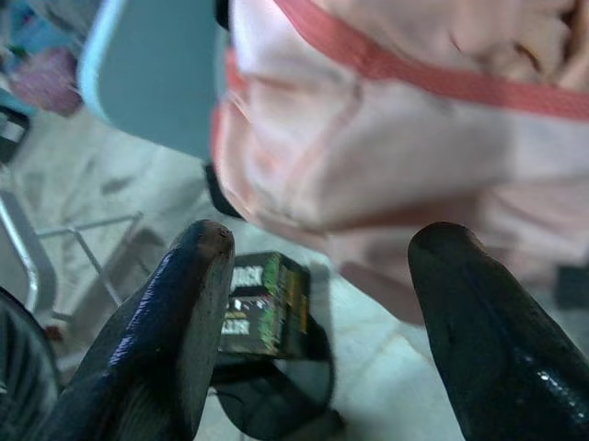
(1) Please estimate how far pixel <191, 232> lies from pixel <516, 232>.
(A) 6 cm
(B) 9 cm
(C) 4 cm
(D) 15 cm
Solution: B
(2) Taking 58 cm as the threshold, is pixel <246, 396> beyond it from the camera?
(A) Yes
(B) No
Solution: A
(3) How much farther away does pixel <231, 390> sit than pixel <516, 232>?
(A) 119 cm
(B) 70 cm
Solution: B
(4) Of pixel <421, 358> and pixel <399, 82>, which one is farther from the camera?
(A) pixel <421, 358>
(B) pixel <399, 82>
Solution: A
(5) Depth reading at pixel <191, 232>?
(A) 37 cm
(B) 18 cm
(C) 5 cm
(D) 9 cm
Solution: D
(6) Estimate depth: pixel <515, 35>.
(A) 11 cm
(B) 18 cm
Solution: A
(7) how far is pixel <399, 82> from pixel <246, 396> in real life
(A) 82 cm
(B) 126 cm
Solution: A
